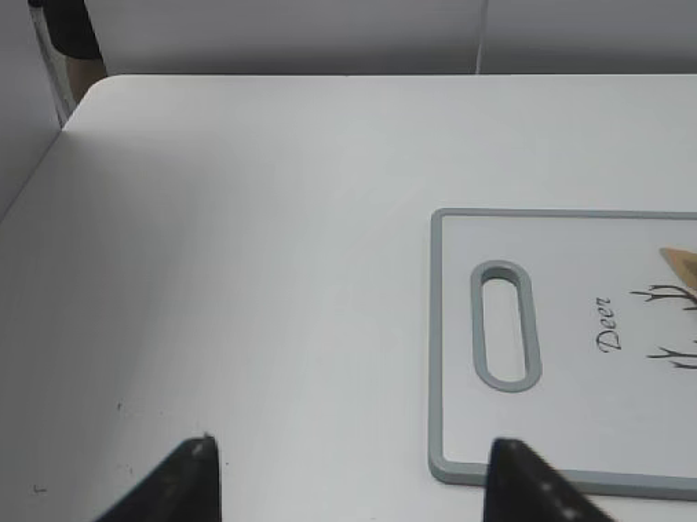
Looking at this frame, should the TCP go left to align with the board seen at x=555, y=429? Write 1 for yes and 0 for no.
0
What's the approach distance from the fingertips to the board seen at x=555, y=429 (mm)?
Approx. 241 mm.
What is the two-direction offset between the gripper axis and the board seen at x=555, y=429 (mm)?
121 mm right / 129 mm down.
